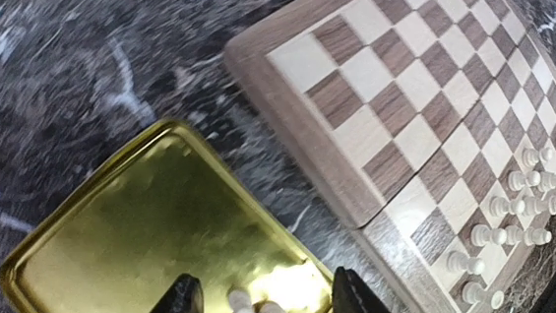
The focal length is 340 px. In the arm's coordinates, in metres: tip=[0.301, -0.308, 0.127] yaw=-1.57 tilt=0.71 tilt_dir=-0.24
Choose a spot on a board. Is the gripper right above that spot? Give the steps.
Board: pixel (402, 80)
Spot straight below the gripper: (232, 242)
Offset right in the picture ≈ 0.117 m
Offset up in the picture ≈ 0.103 m
Picture right, in the arm's axes = (cos(yaw), sin(yaw)) = (cos(-1.57), sin(-1.57)) = (0.001, -1.000)
Picture up, in the arm's axes = (-sin(yaw), cos(yaw)) = (1.000, 0.001)
Move = offset right * picture right + offset up * picture up = 0.117 * (0.001, -1.000) + 0.103 * (1.000, 0.001) = (0.103, -0.117) m
Target = tip + move = (0.301, -0.308) + (0.103, -0.117) = (0.404, -0.425) m
Length of the move = sqrt(0.103^2 + (-0.117)^2) = 0.156 m
Lined up (within 0.02 m)? 0.156 >= 0.02, so no
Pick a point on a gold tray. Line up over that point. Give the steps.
Gold tray: pixel (162, 213)
Spot straight below the gripper: (232, 242)
Offset right in the picture ≈ -0.043 m
Offset up in the picture ≈ 0.018 m
Picture right, in the arm's axes = (cos(yaw), sin(yaw)) = (cos(-1.57), sin(-1.57)) = (0.001, -1.000)
Picture up, in the arm's axes = (-sin(yaw), cos(yaw)) = (1.000, 0.001)
Move = offset right * picture right + offset up * picture up = -0.043 * (0.001, -1.000) + 0.018 * (1.000, 0.001) = (0.018, 0.043) m
Target = tip + move = (0.301, -0.308) + (0.018, 0.043) = (0.319, -0.265) m
Length of the move = sqrt(0.018^2 + 0.043^2) = 0.047 m
Lined up already (within 0.02 m)? 0.047 >= 0.02, so no
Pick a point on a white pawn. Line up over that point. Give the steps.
White pawn: pixel (472, 293)
Spot straight below the gripper: (232, 242)
Offset right in the picture ≈ 0.164 m
Offset up in the picture ≈ -0.054 m
Picture right, in the arm's axes = (cos(yaw), sin(yaw)) = (cos(-1.57), sin(-1.57)) = (0.001, -1.000)
Picture up, in the arm's axes = (-sin(yaw), cos(yaw)) = (1.000, 0.001)
Move = offset right * picture right + offset up * picture up = 0.164 * (0.001, -1.000) + (-0.054) * (1.000, 0.001) = (-0.054, -0.164) m
Target = tip + move = (0.301, -0.308) + (-0.054, -0.164) = (0.247, -0.472) m
Length of the move = sqrt((-0.054)^2 + (-0.164)^2) = 0.173 m
Lined up already (within 0.02 m)? 0.173 >= 0.02, so no
